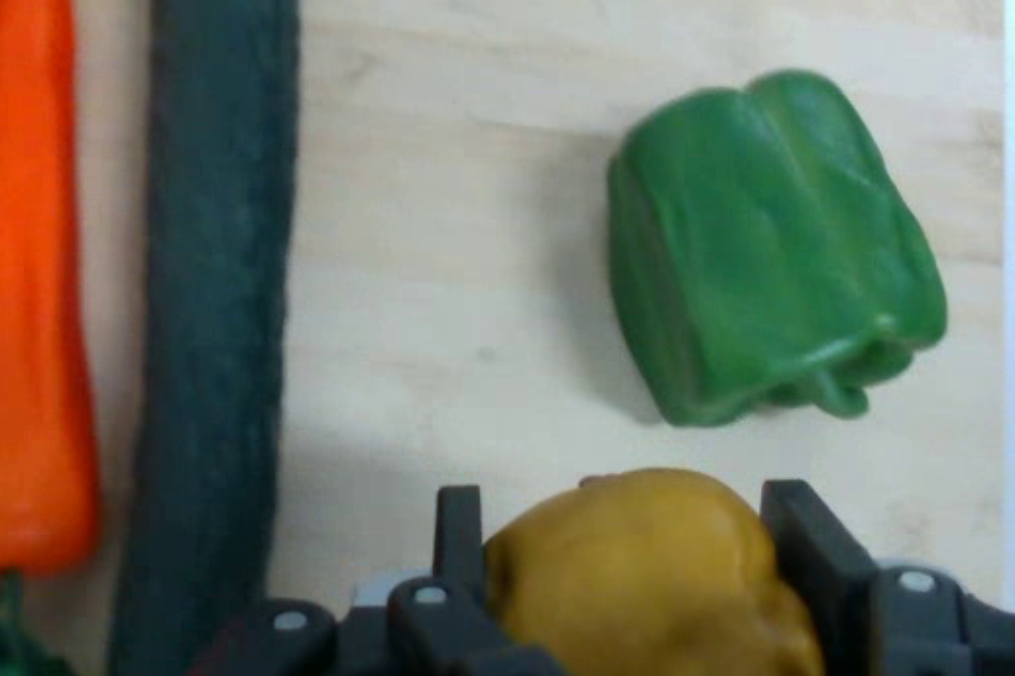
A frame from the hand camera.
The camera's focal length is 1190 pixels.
1. Does a 3.2 cm opening suffice to grasp the green bell pepper located at (770,242) across its width? Reply YES or NO.
NO
2. Which one's nearer, the yellow-brown potato located at (648,590) or the dark green cucumber located at (213,311)?
yellow-brown potato
